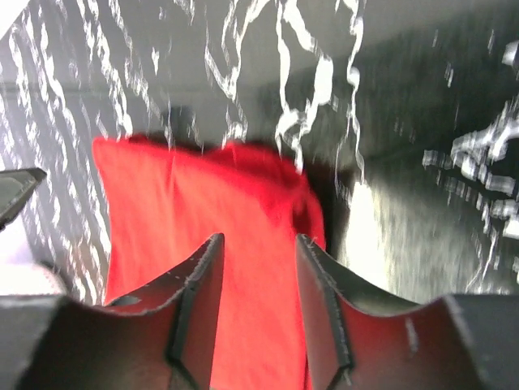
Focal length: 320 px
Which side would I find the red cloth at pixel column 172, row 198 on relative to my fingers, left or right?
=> left
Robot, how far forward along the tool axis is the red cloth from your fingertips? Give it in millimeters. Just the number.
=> 81
